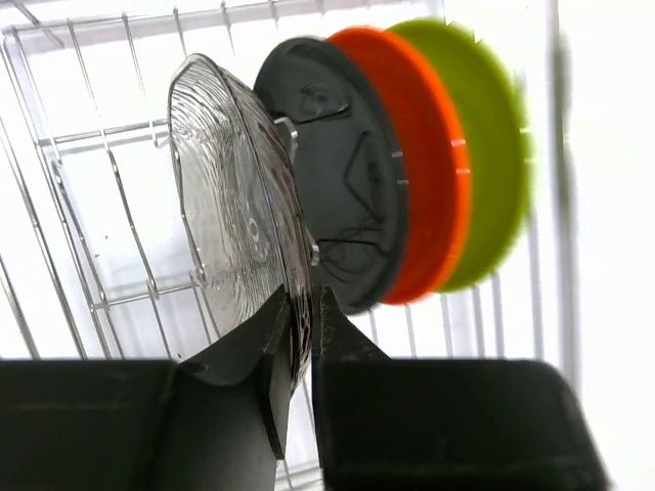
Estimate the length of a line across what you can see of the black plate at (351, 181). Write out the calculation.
Physical size ~ 12.7 cm
Edge pixels: (299, 38), (386, 292)
Size in pixels = sqrt((386 - 299)**2 + (292 - 38)**2) = 268 px
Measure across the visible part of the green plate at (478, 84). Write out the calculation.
Physical size ~ 11.6 cm
Edge pixels: (447, 24), (496, 267)
Size in pixels = sqrt((496 - 447)**2 + (267 - 24)**2) = 248 px
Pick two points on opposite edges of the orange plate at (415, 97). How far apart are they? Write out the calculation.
Physical size ~ 12.1 cm
Edge pixels: (383, 31), (438, 288)
Size in pixels = sqrt((438 - 383)**2 + (288 - 31)**2) = 263 px
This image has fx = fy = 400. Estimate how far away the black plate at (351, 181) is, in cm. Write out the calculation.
Distance = focal length * physical size / size in pixels = 400 * 12.7 / 268 = 19.0 cm
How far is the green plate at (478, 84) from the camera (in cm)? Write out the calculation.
Distance = focal length * physical size / size in pixels = 400 * 11.6 / 248 = 18.7 cm
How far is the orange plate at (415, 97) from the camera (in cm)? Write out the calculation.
Distance = focal length * physical size / size in pixels = 400 * 12.1 / 263 = 18.4 cm
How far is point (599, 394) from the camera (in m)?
0.399
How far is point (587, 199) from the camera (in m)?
0.348
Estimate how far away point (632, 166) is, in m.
0.348
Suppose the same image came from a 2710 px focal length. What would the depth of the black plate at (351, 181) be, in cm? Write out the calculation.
Distance = focal length * physical size / size in pixels = 2710 * 12.7 / 268 = 128.4 cm
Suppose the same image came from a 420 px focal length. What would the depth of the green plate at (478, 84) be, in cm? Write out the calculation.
Distance = focal length * physical size / size in pixels = 420 * 11.6 / 248 = 19.6 cm
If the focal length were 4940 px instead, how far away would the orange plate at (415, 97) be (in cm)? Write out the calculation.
Distance = focal length * physical size / size in pixels = 4940 * 12.1 / 263 = 227.3 cm
